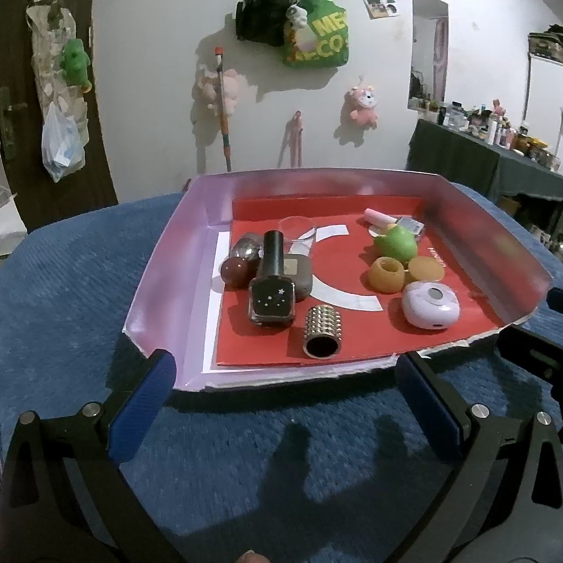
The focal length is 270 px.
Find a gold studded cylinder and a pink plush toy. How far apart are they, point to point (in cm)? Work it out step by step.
Gold studded cylinder: pixel (323, 321), depth ≈ 17.2 cm
Pink plush toy: pixel (362, 98), depth ≈ 112.4 cm
Offset in the image plane ≈ 103.0 cm
Depth offset = 112.4 - 17.2 = 95.2 cm
Straight-line distance = sqrt(offset in the image plane^2 + depth offset^2) = sqrt(103.0^2 + 95.2^2) = 140.3 cm
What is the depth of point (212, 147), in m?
1.264
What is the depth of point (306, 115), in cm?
123.1
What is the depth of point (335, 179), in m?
0.298
